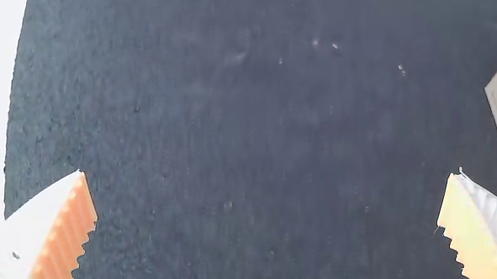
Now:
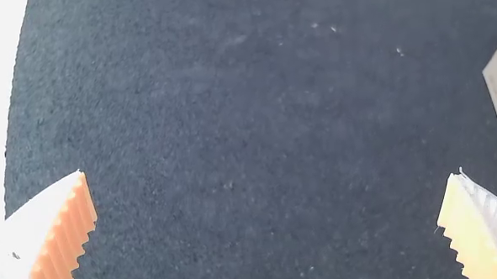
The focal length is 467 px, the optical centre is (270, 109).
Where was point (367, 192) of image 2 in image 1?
[367, 213]
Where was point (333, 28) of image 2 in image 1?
[335, 46]
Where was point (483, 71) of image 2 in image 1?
[486, 88]
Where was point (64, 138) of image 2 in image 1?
[63, 156]
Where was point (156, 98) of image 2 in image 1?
[155, 117]
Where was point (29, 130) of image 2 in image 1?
[27, 147]
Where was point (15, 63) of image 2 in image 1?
[12, 78]
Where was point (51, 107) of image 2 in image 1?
[50, 125]
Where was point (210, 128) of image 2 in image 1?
[210, 149]
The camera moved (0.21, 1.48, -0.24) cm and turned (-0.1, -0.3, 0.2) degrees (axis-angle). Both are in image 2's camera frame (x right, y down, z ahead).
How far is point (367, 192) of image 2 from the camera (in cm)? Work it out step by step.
Same point in image 1: (367, 213)
Lens distortion: too large to triangulate
Depth ≈ 33.7 cm
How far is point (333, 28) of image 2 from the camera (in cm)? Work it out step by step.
Same point in image 1: (335, 46)
Lens distortion: small
With the camera's turn undone = (335, 46) rotated by (0.1, 0.3, -0.2) degrees = (337, 45)
Shift in y = 45 − 28 = 17 px
Pixels from centre = 45 − 109 = -64 px
Depth = (focal length × move down − pixels from centre × move ahead) ÷ shift = (467 × 1.48 − (-64) × (-0.24)) ÷ 17 = (691.16 − 15.36) ÷ 17 = 675.8 ÷ 17 = 39.8 cm
